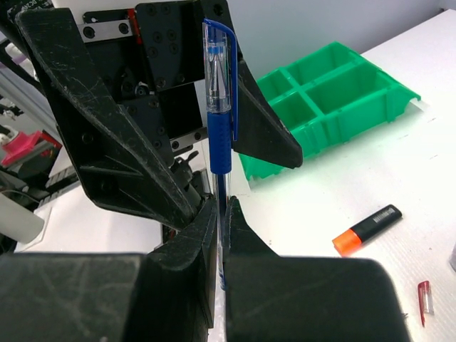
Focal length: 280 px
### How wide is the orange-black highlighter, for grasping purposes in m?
0.027 meters

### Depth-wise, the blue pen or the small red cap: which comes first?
The blue pen

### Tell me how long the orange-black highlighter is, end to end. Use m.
0.107 meters

